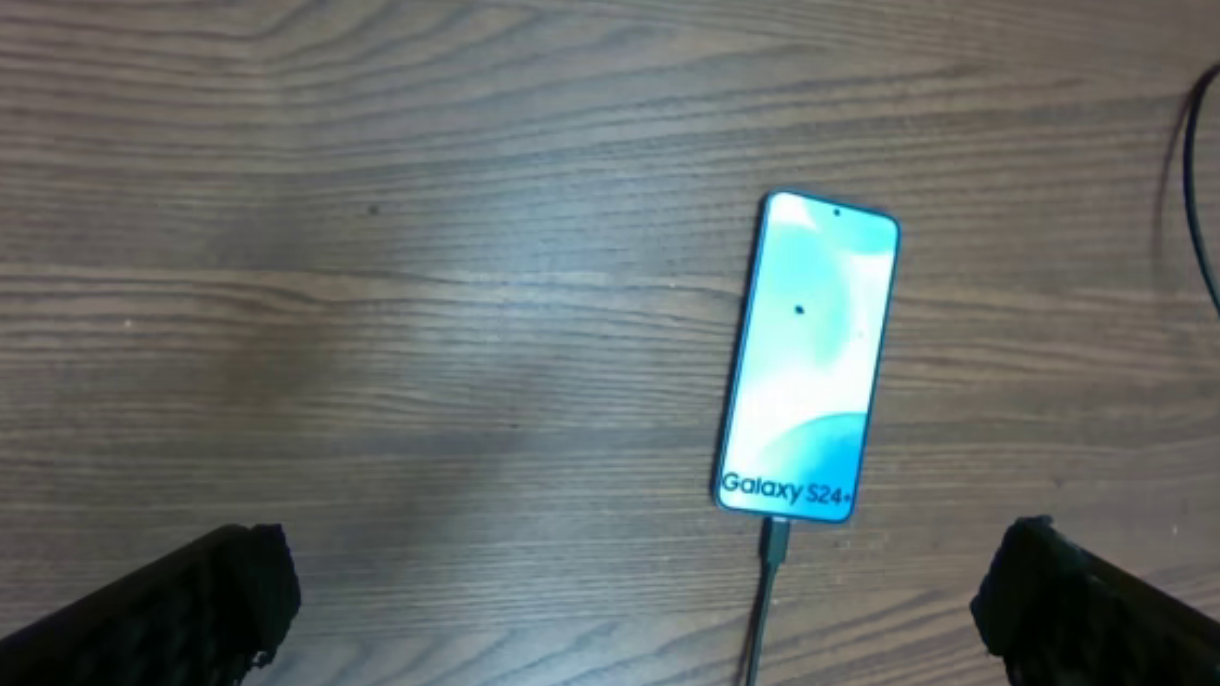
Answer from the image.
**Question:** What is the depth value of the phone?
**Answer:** The camera is 34.6 centimetres from the phone.

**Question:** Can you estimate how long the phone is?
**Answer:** It comes to about 15.5 centimetres.

